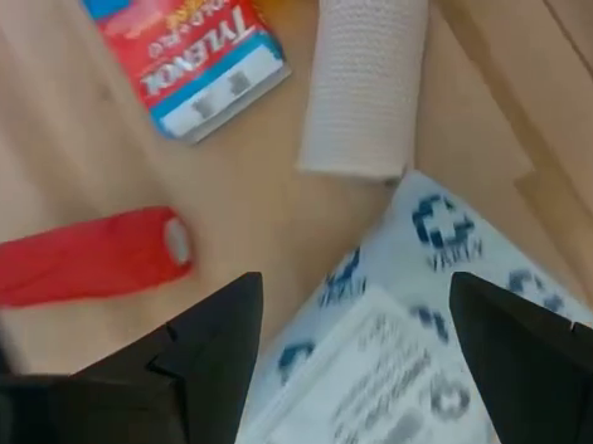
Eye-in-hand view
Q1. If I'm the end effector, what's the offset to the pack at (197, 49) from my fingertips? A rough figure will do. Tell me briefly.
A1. Head 0.08 m to the left, 0.07 m up and 0.13 m forward.

